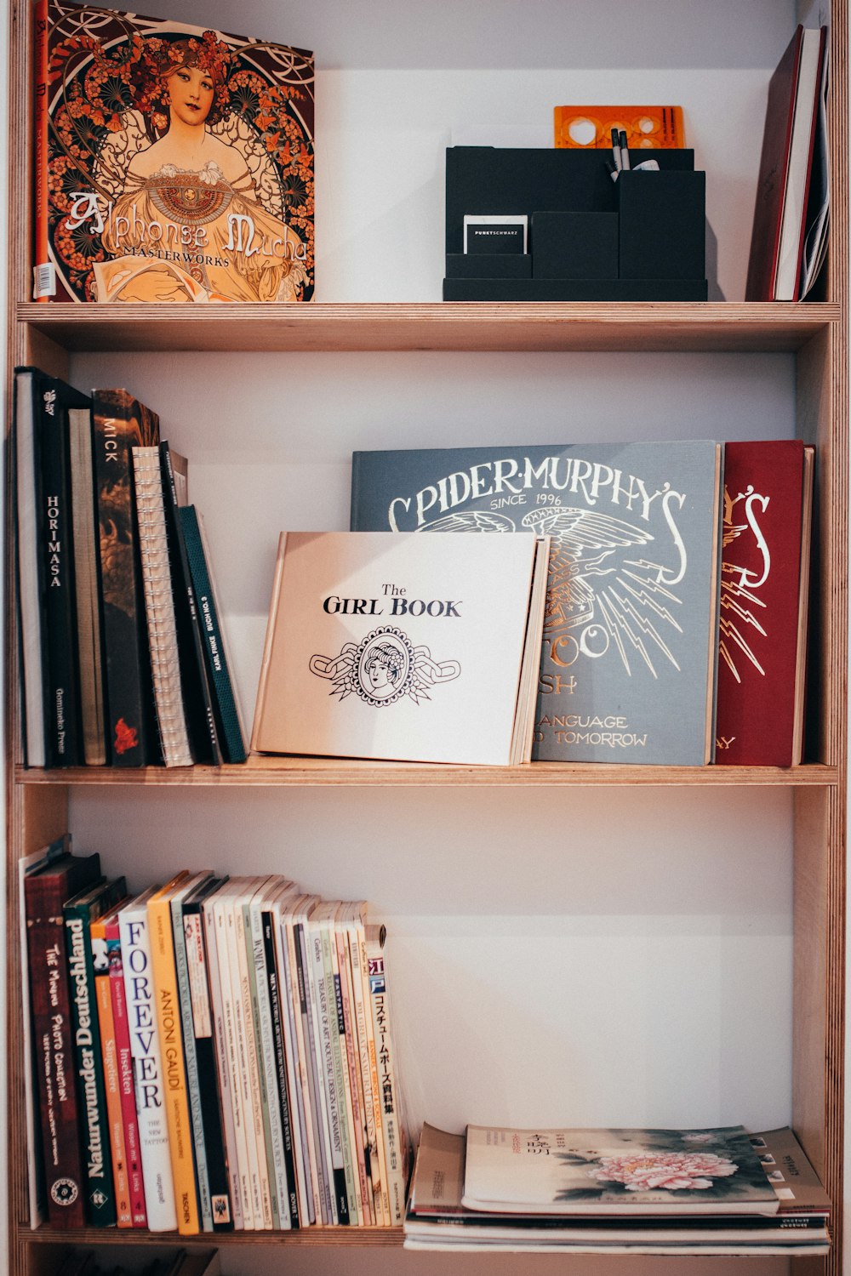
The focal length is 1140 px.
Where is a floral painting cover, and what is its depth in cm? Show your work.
Location: (615, 1171)
Opposite edges: (465, 1169), (763, 1174)
Apparent size = √((763 − 465)² + (1174 − 1169)²) = 298 px
Real size ≈ 26.3 cm
Distance from the camera = focal length × real size / apparent size = 1140 × 26.3 / 298 = 100.6 cm
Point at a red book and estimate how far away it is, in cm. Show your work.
Location: (55, 1033)
Opposite edges: (50, 864), (63, 1227)
Apparent size = √((63 − 50)² + (1227 − 864)²) = 363 px
Real size ≈ 31.1 cm
Distance from the camera = focal length × real size / apparent size = 1140 × 31.1 / 363 = 97.7 cm
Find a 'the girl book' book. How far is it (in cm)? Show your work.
Location: (402, 647)
Opposite edges: (262, 665), (539, 632)
Apparent size = √((539 − 262)² + (665 − 632)²) = 279 px
Real size ≈ 24.4 cm
Distance from the camera = focal length × real size / apparent size = 1140 × 24.4 / 279 = 99.7 cm
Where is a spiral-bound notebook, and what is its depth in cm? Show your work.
Location: (161, 607)
Opposite edges: (143, 447), (176, 766)
Apparent size = √((176 − 143)² + (766 − 447)²) = 321 px
Real size ≈ 26.4 cm
Distance from the camera = focal length × real size / apparent size = 1140 × 26.4 / 321 = 93.8 cm
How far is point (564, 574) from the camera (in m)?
1.006
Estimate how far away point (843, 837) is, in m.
0.976
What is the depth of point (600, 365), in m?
1.092
